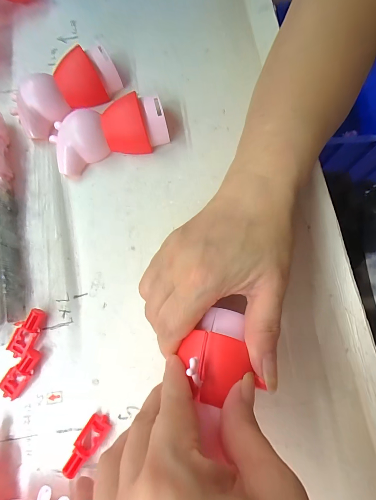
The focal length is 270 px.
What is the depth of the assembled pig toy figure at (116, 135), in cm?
23.4
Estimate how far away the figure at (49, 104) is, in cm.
24.5
